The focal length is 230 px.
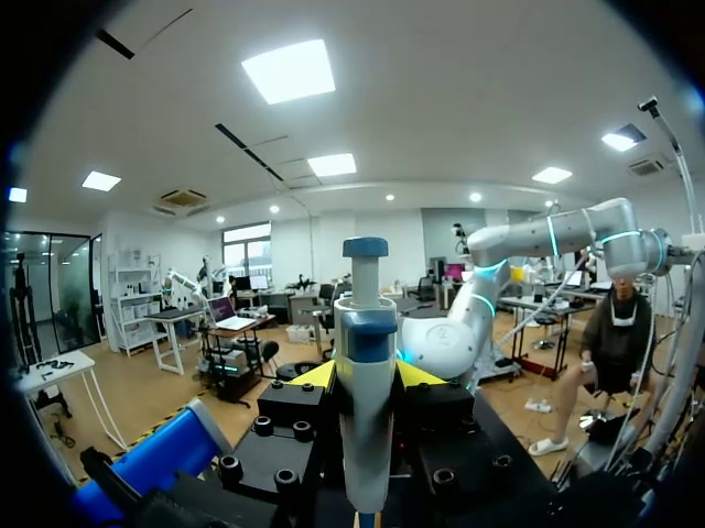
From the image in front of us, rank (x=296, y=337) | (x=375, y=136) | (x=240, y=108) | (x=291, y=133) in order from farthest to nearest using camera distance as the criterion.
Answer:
(x=296, y=337), (x=375, y=136), (x=291, y=133), (x=240, y=108)

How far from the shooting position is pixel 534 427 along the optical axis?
3.482 feet

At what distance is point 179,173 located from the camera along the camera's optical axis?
2.148m

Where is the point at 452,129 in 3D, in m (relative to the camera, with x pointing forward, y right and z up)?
(2.098, 0.981, 1.626)

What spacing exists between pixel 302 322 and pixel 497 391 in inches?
129.14

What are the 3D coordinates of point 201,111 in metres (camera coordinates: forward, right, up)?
(1.272, -1.413, 1.425)

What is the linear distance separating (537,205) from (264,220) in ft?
22.755

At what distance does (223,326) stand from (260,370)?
87.0cm

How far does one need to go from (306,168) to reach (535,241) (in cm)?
319.0

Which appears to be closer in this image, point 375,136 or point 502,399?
point 502,399

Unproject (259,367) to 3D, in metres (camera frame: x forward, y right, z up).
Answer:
(2.322, -1.184, -1.053)

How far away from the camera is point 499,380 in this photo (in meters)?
1.889

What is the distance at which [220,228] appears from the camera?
526.6 centimetres

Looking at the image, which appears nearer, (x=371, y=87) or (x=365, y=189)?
(x=371, y=87)

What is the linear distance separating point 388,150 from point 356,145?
1.429 feet

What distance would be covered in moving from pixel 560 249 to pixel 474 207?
5.635 metres

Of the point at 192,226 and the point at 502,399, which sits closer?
the point at 502,399

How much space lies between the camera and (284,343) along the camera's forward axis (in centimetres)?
361.6

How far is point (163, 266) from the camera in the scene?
353.9 cm

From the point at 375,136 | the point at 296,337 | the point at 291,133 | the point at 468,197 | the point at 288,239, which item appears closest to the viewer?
the point at 291,133

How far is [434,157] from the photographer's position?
287.7cm

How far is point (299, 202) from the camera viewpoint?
14.167 feet

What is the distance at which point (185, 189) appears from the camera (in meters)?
2.689
